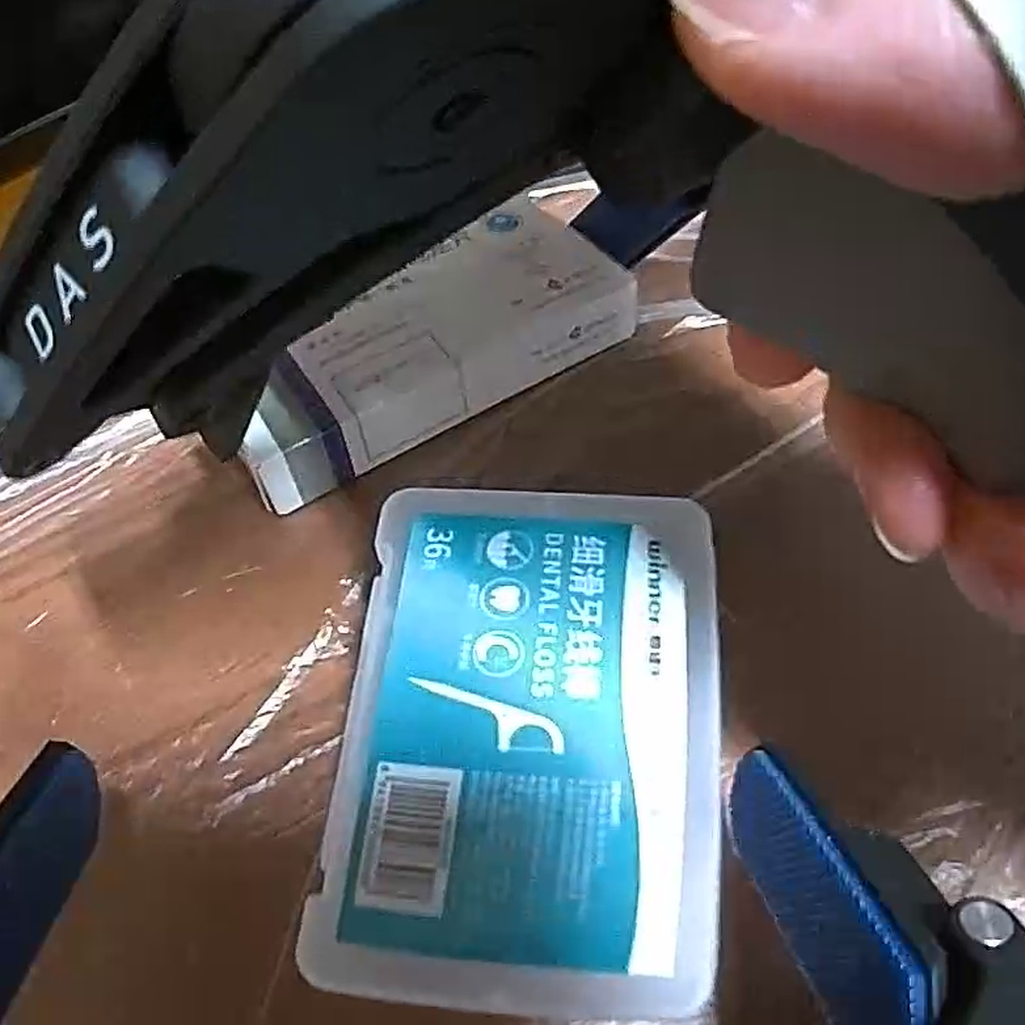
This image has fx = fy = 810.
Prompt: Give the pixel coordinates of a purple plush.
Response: Purple plush not found.

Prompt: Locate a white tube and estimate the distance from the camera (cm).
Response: Not visible.

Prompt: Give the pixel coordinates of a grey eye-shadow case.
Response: Grey eye-shadow case not visible.

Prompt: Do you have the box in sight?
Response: Yes.

